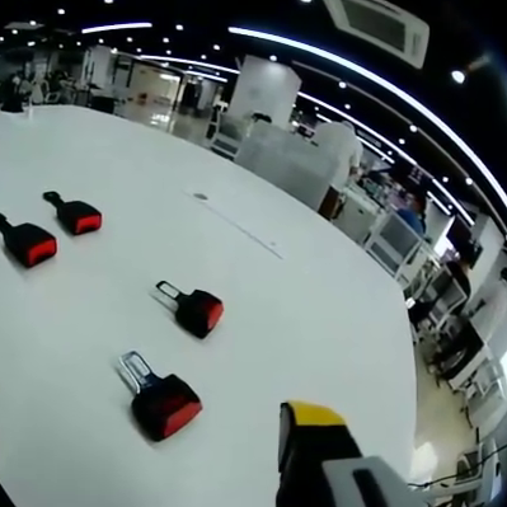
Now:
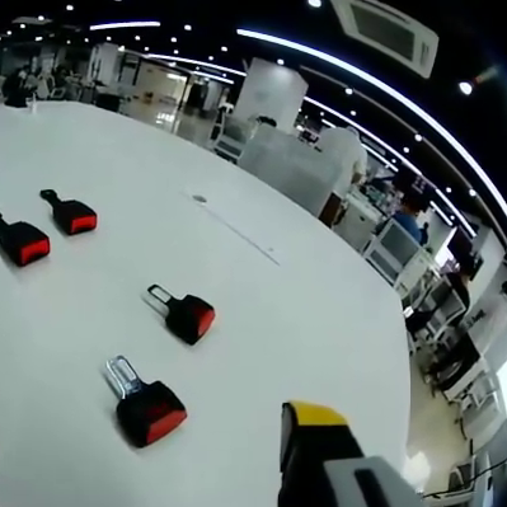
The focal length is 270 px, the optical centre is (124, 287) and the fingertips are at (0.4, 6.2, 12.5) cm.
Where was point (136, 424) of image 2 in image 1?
[152, 418]
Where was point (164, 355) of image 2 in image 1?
[175, 349]
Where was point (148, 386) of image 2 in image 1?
[162, 380]
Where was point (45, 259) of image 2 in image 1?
[51, 260]
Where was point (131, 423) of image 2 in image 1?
[147, 418]
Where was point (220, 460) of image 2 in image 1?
[236, 451]
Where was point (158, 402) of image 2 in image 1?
[173, 395]
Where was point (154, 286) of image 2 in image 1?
[162, 282]
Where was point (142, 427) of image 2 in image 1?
[159, 421]
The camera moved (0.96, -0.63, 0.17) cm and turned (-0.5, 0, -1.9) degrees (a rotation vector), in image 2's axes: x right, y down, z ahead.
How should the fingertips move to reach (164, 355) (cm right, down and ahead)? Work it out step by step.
Same point in image 1: (175, 349)
Lens distortion: small
Corrected for the turn = (175, 349) rotated by (0.5, 0, 1.9) degrees = (173, 348)
Shift in x = 173 − 164 = 9 px, too small to triangulate
Estimated depth ≈ 27.9 cm
Right of the camera ≈ 4.2 cm
Down from the camera ≈ 7.2 cm
From the fingertips = (right, down, depth) − fingertips = (4.2, 7.2, 27.9) − (0.4, 6.2, 12.5) = (3.8, 1.0, 15.4) cm
Is that point where the fingertips would close? no
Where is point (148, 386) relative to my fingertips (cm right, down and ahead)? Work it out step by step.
Same point in image 1: (162, 380)
Lens distortion: small
Corrected for the turn = (162, 380) rotated by (0.5, 0, 1.9) degrees = (159, 379)
Shift in x = 159 − 148 = 11 px
Pixels from centre = 159 − 124 = 35 px
Depth = (focal length × move right − pixels from centre × move ahead) / shift = (270 × 0.96 − 35 × 0.17) / 11 = (259.2 − 5.95) / 11 = 253.25 / 11 = 23.0 cm
Right of the camera ≈ 2.1 cm
Down from the camera ≈ 8.9 cm
From the fingertips = (right, down, depth) − fingertips = (2.1, 8.9, 23.0) − (0.4, 6.2, 12.5) = (1.7, 2.7, 10.5) cm
Is that point where the fingertips would close? no
